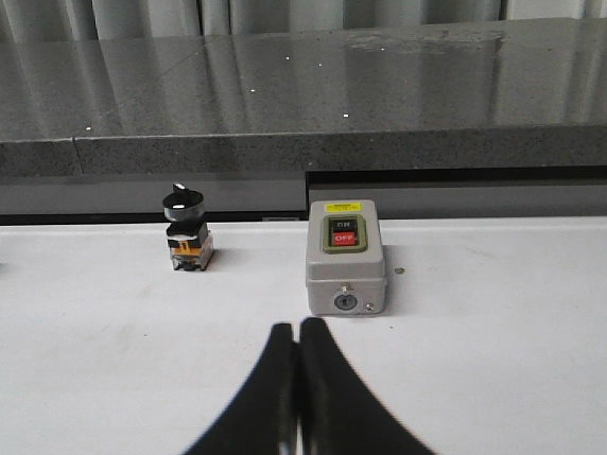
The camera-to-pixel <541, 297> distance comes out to 40.7 cm.
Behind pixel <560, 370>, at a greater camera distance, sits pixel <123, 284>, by 10.9 cm.
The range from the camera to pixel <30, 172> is 52.0 cm.
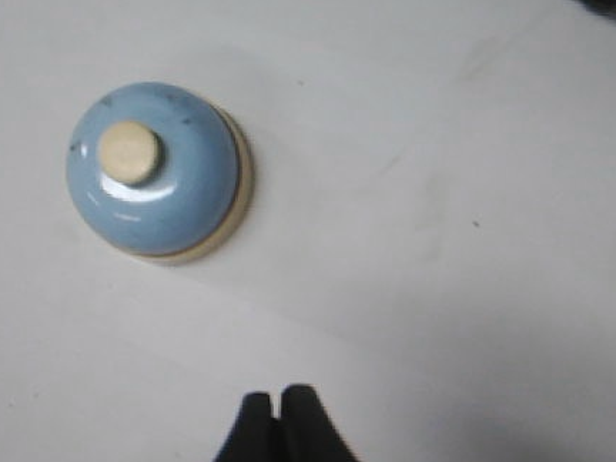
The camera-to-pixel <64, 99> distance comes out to 27.2 cm.
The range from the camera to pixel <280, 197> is 26.1 cm.
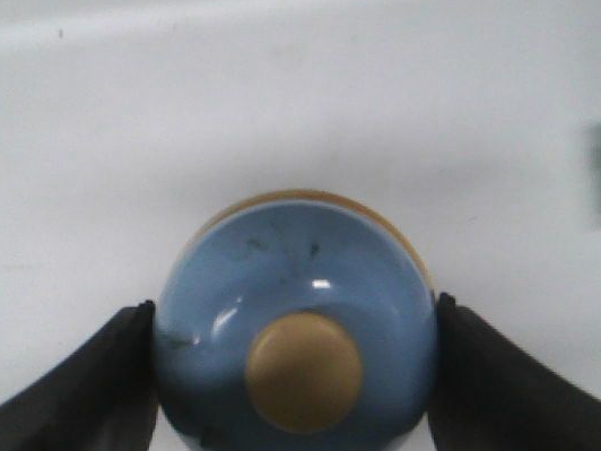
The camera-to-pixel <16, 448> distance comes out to 6.7 cm.
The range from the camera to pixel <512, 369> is 8.9 cm.
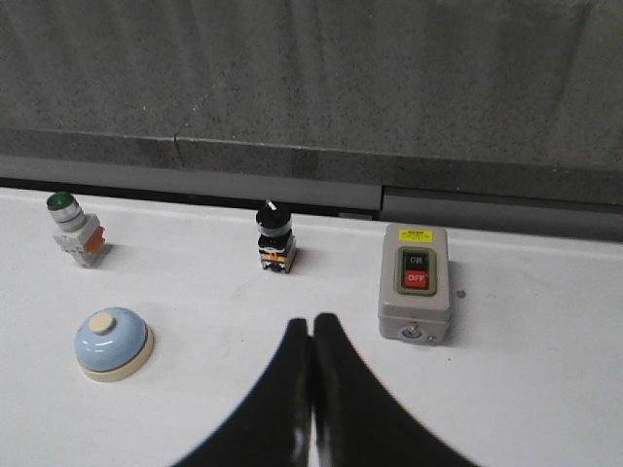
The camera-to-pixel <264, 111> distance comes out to 54.3 cm.
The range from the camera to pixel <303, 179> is 53.5 cm.
